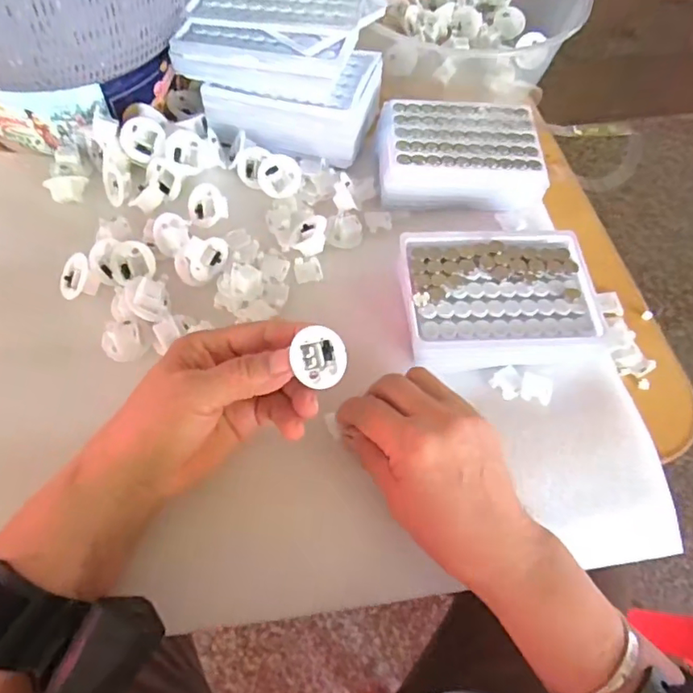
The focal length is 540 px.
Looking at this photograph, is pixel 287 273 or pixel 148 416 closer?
pixel 148 416

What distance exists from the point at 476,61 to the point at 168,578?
51.7 centimetres

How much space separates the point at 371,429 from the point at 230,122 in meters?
0.302

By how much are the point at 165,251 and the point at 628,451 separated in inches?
13.70

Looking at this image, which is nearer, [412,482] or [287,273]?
[412,482]

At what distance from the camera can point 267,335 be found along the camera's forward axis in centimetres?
30.0

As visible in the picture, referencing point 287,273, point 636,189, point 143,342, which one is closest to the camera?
point 143,342

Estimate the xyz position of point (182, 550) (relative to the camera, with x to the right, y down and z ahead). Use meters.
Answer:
(-0.092, 0.115, 0.305)

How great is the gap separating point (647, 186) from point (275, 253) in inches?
54.90

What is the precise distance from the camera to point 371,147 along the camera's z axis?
469 mm

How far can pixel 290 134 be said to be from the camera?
45.2 centimetres

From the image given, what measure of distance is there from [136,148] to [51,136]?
0.076 meters

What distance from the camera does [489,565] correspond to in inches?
10.76

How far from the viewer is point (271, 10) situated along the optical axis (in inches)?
15.96

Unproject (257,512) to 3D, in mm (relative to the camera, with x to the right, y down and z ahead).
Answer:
(-53, 99, 323)

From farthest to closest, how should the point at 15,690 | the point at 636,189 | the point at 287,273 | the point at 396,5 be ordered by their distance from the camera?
the point at 636,189 > the point at 396,5 > the point at 287,273 > the point at 15,690

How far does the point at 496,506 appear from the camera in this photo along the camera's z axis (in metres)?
0.280

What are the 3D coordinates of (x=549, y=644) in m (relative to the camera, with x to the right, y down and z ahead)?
(0.100, 0.146, 0.267)

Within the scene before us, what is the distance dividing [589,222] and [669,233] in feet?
3.597

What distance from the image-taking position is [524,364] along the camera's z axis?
0.380 metres

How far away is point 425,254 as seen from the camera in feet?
1.255

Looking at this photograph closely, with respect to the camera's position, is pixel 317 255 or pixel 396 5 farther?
pixel 396 5

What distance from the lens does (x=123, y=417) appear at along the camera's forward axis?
278mm
